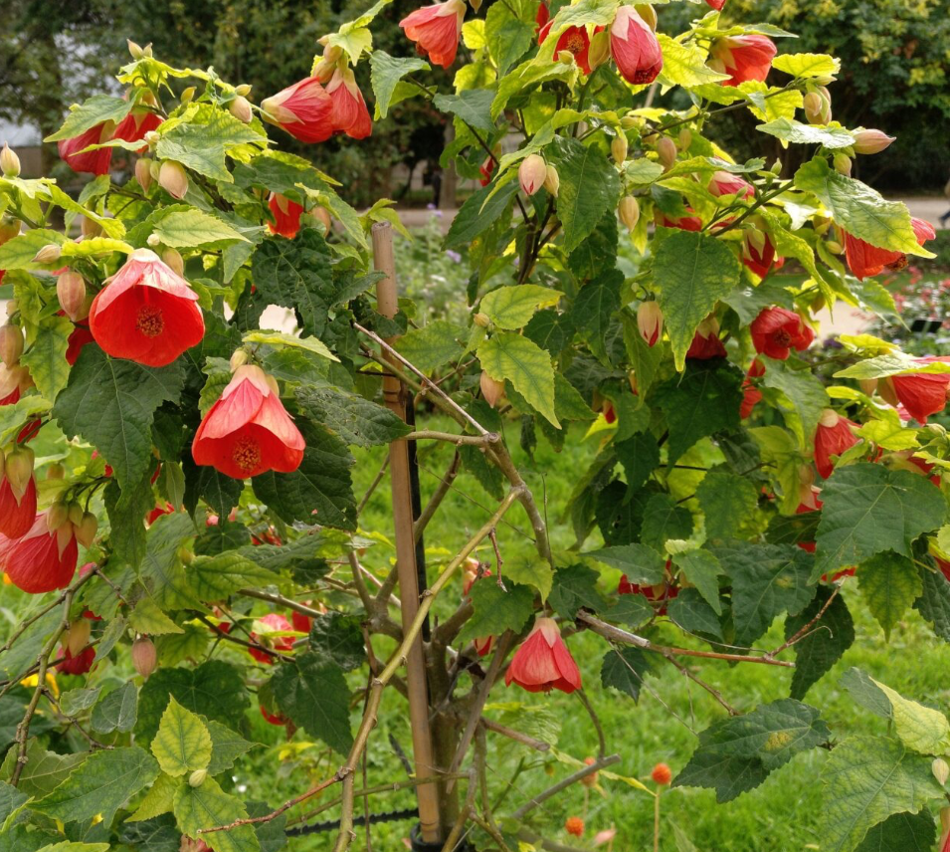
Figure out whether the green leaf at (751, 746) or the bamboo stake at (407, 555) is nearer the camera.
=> The green leaf.
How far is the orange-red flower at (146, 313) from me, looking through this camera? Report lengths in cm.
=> I'd estimate 81.7 cm.
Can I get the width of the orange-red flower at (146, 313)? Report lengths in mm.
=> Roughly 57 mm.
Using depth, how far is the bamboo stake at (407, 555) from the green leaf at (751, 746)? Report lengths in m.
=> It's about 0.300 m.
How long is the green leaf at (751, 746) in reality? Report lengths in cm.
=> I'd put the green leaf at (751, 746) at 10.3 cm.
